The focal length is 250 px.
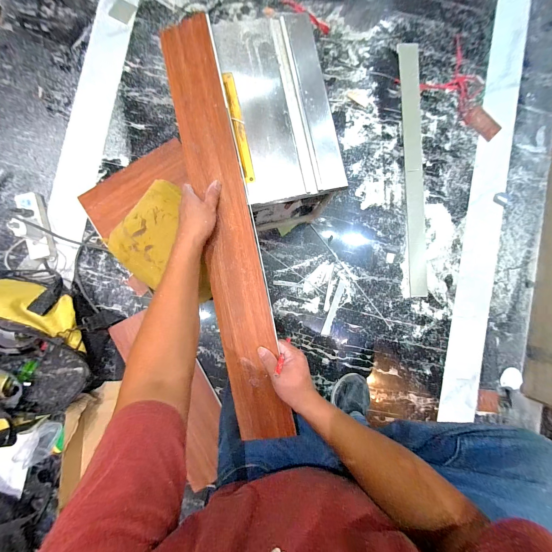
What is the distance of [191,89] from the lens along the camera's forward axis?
521mm

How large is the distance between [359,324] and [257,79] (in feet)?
2.346

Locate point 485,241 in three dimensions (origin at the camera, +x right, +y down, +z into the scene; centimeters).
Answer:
(73.3, -12.1, 87.0)

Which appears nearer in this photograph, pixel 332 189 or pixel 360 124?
pixel 332 189

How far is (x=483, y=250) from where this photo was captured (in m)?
0.866

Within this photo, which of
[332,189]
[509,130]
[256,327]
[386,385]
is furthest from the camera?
[509,130]

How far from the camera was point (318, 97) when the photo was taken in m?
0.545

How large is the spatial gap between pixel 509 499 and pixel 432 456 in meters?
0.109

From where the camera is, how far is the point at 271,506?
11.55 inches

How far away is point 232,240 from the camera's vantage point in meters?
0.494

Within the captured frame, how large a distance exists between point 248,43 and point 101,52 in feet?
2.163

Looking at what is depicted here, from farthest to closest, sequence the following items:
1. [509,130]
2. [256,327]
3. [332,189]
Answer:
[509,130], [332,189], [256,327]

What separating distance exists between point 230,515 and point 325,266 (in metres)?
0.650

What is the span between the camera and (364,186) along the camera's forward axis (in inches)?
32.96

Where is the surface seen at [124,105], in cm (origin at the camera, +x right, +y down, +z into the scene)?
(-49.7, -55.9, 81.9)

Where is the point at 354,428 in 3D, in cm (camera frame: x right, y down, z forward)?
(12.4, 24.1, 39.5)

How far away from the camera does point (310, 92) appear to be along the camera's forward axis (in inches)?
21.47

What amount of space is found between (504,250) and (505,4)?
0.961 meters

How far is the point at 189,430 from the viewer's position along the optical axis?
2.532 ft

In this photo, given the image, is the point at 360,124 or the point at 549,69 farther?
the point at 549,69

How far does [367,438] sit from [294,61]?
2.450 ft

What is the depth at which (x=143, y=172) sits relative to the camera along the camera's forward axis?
793mm

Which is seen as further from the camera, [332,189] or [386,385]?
[386,385]
